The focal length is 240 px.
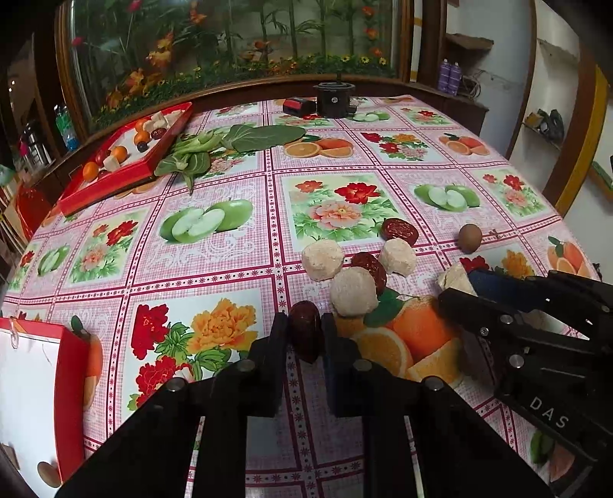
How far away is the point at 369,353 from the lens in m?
0.102

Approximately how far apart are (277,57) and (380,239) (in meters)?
1.020

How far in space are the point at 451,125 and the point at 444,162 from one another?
0.153 meters

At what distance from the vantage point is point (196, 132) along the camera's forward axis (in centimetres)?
30.4

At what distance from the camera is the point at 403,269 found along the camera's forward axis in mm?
124

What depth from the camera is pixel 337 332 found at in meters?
0.099

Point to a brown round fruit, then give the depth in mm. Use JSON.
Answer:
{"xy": [470, 236], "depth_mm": 128}

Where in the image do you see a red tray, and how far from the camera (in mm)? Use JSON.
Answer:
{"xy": [127, 180], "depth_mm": 197}

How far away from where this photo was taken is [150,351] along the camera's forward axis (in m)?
0.101

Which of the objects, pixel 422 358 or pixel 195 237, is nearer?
pixel 422 358

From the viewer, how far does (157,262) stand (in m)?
0.140

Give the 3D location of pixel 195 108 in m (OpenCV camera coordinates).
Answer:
(-0.433, -0.607, 0.737)

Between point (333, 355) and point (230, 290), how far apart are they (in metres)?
0.069

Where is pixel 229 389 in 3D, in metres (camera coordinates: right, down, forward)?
(-0.024, 0.042, 0.066)

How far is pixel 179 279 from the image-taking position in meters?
0.131

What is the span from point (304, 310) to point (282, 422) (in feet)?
0.174

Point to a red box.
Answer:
(73, 383)

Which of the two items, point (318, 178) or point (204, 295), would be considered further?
point (318, 178)

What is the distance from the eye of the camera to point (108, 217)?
0.597ft
